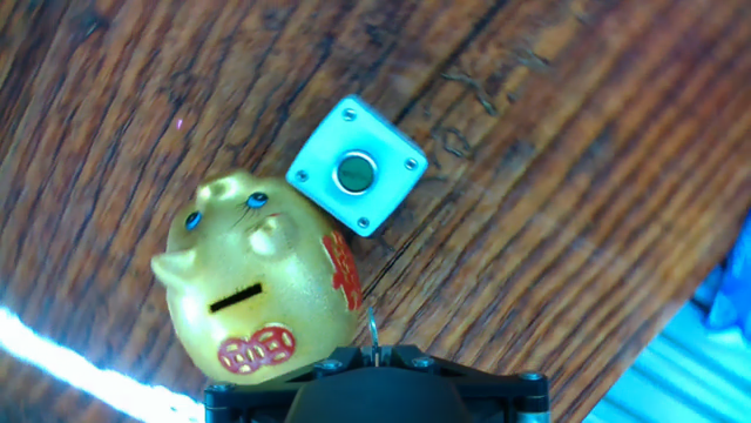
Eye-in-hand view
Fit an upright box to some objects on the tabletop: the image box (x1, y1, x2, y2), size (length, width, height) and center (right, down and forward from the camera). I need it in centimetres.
- gold piggy bank: [151, 170, 361, 384]; [12.8, 11.7, 12.6]; [-7.7, 3.2, 38.6] cm

